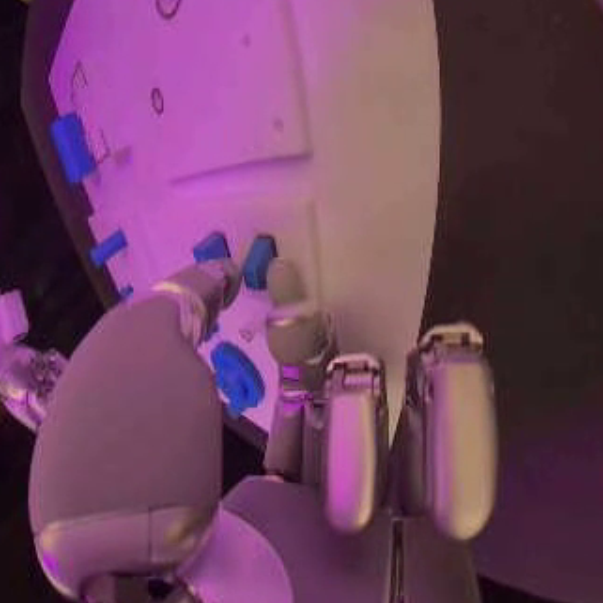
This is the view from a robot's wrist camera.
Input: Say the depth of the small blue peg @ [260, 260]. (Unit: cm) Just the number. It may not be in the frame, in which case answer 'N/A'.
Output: 12.2
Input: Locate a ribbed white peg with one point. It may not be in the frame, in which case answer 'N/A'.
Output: N/A
